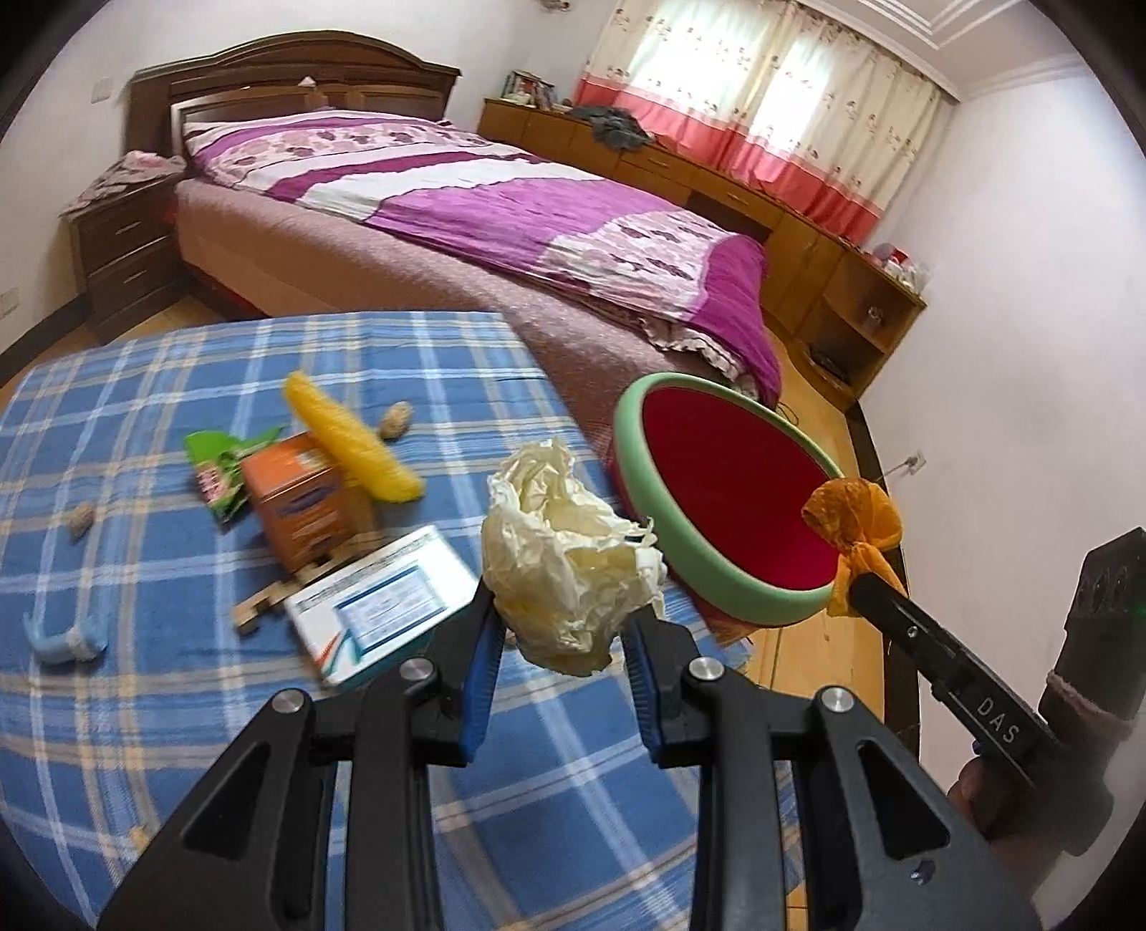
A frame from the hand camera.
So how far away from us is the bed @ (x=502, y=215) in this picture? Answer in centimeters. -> 78.7 centimeters.
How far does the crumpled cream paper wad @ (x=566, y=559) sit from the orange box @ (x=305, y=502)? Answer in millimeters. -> 148 millimeters.
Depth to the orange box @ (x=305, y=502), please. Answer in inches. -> 7.0 inches.
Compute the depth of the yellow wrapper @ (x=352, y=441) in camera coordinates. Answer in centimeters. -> 18.3 centimeters.
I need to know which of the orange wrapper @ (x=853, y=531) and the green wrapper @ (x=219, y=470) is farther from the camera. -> The green wrapper.
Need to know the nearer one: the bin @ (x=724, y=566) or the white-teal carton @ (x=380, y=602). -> The white-teal carton.
